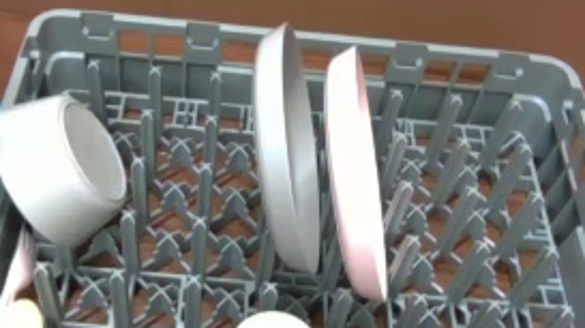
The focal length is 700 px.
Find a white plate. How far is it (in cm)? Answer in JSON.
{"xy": [283, 136], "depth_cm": 42.8}
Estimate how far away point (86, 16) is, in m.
0.615
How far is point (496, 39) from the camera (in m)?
0.720
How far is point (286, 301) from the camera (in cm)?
56.2
